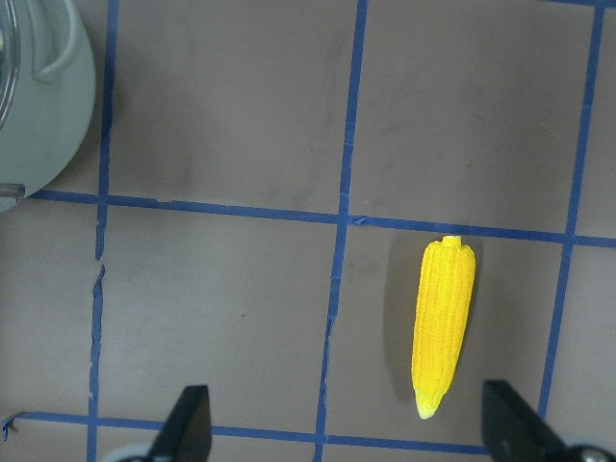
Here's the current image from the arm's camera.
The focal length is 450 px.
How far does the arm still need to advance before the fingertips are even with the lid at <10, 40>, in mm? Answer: 163 millimetres
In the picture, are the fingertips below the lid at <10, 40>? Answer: Yes
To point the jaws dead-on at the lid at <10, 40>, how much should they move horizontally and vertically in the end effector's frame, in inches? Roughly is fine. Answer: Left 9 inches / up 7 inches
